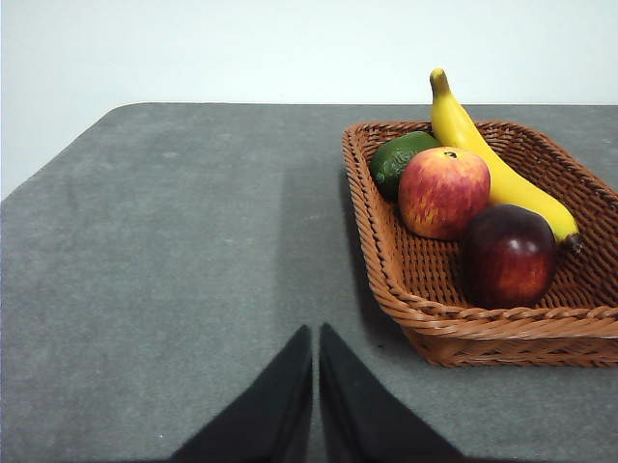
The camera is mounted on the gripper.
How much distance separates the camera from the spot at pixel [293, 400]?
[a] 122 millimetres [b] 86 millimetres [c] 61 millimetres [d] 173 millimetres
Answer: b
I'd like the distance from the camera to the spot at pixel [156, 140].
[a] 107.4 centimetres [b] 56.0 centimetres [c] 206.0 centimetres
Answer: b
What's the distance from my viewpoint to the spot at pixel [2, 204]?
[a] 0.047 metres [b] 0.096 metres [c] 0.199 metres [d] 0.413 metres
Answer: d
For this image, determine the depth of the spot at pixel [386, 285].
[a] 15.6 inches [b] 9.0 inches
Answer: b
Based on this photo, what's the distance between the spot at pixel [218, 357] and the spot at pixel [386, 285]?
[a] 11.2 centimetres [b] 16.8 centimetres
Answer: a
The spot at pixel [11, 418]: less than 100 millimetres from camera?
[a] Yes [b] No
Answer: b
